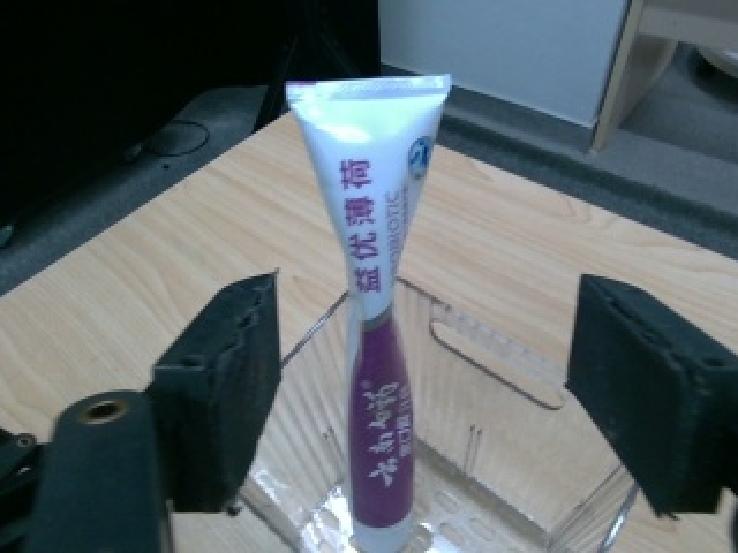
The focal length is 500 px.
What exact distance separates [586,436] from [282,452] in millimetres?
113

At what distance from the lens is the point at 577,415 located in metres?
0.162

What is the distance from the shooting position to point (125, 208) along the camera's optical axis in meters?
1.428

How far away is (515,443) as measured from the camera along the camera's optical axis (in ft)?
0.650

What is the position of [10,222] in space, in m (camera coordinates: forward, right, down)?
(1.333, -0.938, -0.142)

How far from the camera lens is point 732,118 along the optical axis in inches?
54.12

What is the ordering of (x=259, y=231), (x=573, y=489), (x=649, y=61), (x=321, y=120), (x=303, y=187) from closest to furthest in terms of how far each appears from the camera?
(x=321, y=120)
(x=573, y=489)
(x=259, y=231)
(x=303, y=187)
(x=649, y=61)

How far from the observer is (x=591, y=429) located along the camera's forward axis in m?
0.162

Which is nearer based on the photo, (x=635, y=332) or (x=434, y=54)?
(x=635, y=332)

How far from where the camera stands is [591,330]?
90 millimetres

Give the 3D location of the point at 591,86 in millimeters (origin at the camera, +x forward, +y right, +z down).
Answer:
(1248, 565, -483)

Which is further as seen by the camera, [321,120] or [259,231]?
[259,231]

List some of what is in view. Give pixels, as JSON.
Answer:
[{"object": "clear plastic container", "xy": [496, 355]}]

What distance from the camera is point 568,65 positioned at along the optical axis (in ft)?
4.104

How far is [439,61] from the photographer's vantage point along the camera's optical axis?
4.873 ft

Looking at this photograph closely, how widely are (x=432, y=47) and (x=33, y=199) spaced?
117.7 centimetres

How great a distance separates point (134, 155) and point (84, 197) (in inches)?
8.17

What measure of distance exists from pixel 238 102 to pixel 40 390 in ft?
5.275
